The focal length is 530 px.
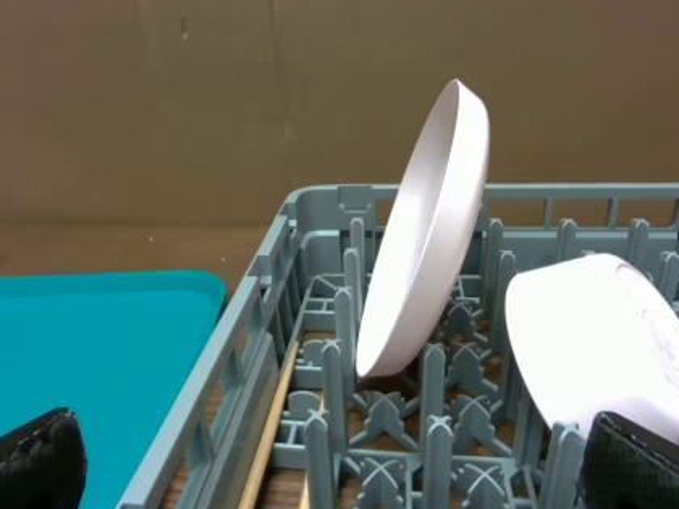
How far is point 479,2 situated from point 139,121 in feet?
1.292

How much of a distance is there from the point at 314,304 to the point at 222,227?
0.801 feet

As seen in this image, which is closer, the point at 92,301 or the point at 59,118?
the point at 92,301

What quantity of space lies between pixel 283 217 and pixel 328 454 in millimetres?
213

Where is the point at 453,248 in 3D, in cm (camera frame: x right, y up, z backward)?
(5.2, 0.3, -24.2)

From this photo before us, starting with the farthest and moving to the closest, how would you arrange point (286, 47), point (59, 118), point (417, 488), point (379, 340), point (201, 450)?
point (59, 118) → point (286, 47) → point (379, 340) → point (417, 488) → point (201, 450)

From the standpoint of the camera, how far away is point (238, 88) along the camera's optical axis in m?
0.576

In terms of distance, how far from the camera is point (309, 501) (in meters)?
0.245

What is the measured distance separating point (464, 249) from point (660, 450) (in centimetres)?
17.1

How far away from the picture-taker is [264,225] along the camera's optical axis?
0.643 m

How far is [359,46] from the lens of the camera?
0.545 m

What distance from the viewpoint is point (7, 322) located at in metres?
0.472

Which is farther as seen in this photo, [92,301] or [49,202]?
[49,202]

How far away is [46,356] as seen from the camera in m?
0.424

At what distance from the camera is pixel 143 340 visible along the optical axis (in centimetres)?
43.8

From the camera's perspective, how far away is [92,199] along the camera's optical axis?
25.75 inches

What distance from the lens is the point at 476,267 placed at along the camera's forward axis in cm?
47.3

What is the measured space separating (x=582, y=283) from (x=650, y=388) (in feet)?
0.181

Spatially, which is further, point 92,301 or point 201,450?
point 92,301

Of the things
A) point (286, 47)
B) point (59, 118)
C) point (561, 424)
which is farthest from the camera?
point (59, 118)

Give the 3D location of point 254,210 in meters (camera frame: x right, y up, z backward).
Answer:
(-0.104, 0.053, -0.638)

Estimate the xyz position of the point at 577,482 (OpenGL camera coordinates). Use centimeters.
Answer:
(9.9, -9.5, -21.9)

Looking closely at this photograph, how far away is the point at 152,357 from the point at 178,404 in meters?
0.205
